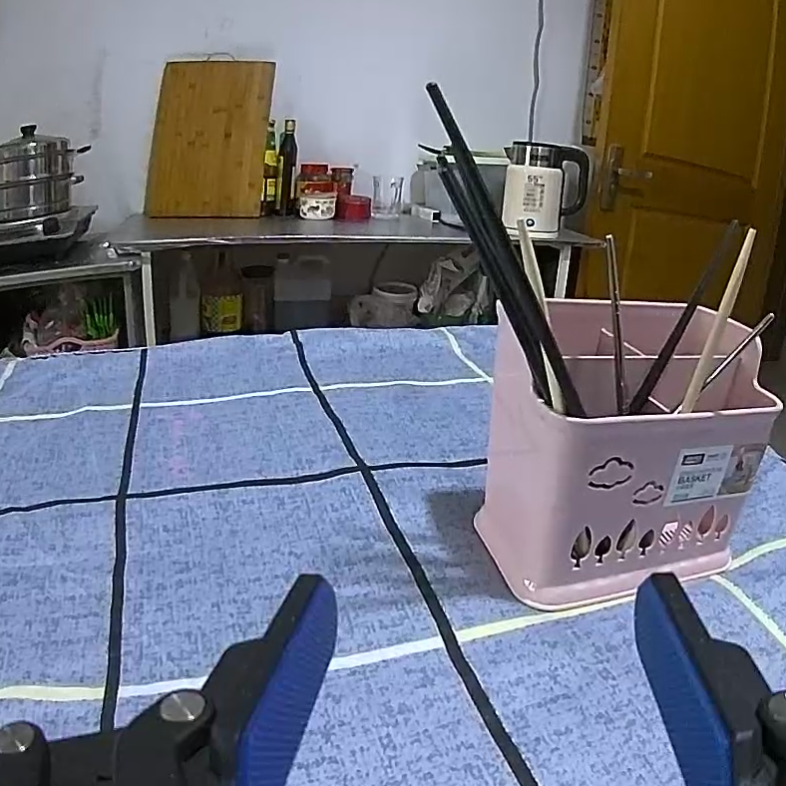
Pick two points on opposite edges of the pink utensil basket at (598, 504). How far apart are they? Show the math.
True size ≈ 15.3 cm
Edge pixels: (488, 443), (754, 474)
Size in pixels = √((754 - 488)² + (474 - 443)²) = 268 px
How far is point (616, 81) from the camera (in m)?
1.440
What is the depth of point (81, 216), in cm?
110.0
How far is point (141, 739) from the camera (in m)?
0.067
